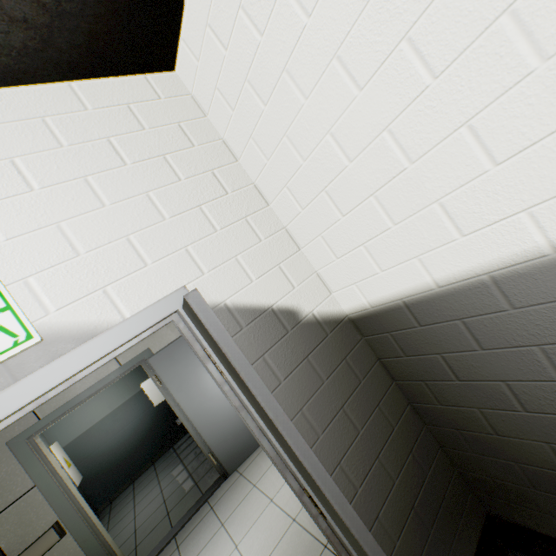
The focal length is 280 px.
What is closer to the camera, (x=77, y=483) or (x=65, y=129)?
(x=65, y=129)

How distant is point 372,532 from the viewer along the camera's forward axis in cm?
137

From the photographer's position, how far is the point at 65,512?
3.16 meters

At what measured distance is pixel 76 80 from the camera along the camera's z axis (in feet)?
4.60

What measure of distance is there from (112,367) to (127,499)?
3.91m

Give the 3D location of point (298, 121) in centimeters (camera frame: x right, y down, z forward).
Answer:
(9, -73, 129)

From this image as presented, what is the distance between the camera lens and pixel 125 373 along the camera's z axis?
385 cm

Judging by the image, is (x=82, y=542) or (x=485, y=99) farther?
(x=82, y=542)

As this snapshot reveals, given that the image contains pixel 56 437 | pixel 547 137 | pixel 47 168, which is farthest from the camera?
pixel 56 437

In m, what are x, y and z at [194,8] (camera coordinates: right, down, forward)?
(-0.42, -1.34, 1.38)

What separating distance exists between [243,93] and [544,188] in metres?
1.33

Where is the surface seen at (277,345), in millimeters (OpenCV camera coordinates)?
(-2, 351, 1451)

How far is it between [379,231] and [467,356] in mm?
709

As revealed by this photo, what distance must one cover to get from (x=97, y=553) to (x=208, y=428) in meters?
1.67

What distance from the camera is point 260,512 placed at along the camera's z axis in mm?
2980

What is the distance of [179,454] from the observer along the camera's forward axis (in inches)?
240

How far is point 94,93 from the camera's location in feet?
4.69

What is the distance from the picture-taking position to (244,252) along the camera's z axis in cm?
154

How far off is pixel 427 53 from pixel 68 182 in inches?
58.1

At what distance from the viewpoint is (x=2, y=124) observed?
1.19 m

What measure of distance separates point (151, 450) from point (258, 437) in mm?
7107

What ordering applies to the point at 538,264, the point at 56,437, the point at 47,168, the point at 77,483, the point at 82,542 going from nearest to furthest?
the point at 538,264
the point at 47,168
the point at 82,542
the point at 77,483
the point at 56,437
